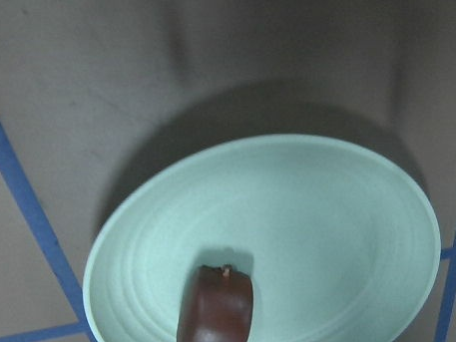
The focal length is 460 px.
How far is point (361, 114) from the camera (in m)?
0.236
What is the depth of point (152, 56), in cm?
20.4
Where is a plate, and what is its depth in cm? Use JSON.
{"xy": [331, 230], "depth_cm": 27.2}
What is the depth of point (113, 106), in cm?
21.3
